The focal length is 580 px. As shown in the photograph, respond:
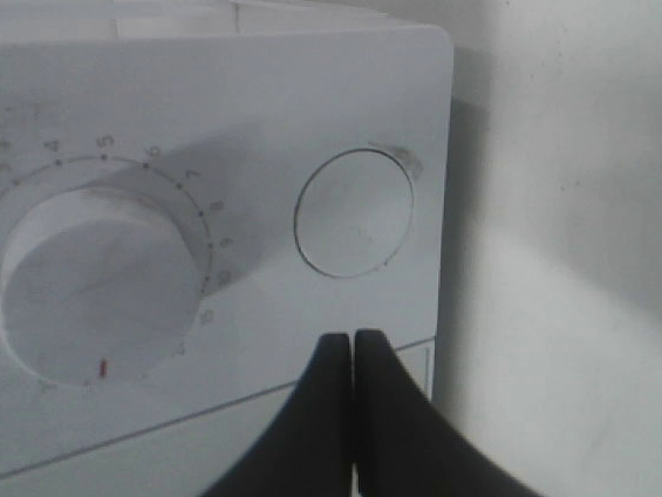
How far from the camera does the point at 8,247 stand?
0.114m

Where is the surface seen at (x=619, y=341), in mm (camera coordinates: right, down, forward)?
(66, 21, 136)

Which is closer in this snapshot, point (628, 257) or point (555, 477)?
point (628, 257)

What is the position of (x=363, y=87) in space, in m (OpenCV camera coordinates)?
(0.008, -0.039, 0.138)

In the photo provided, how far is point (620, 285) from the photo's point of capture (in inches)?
5.26

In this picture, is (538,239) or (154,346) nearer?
(154,346)

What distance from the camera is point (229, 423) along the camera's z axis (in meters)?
0.162

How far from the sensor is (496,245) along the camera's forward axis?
170mm

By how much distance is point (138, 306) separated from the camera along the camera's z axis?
0.390ft

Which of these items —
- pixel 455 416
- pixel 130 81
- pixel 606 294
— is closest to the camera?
pixel 130 81

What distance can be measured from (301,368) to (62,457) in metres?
0.079

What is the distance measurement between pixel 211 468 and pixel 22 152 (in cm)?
9.8

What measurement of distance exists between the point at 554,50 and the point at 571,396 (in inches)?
3.43

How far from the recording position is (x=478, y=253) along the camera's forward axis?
178 mm

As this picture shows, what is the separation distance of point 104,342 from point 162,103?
1.95 inches

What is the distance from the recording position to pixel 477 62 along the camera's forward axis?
0.167 m

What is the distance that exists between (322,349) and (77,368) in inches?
1.95

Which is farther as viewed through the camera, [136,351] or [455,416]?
[455,416]

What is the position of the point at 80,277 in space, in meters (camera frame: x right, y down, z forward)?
(-0.047, 0.005, 0.111)

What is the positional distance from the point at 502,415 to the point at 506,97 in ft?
0.307

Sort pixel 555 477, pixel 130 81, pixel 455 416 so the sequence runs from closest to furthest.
pixel 130 81, pixel 555 477, pixel 455 416

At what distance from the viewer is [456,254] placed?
18.9cm

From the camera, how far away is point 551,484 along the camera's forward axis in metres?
0.164
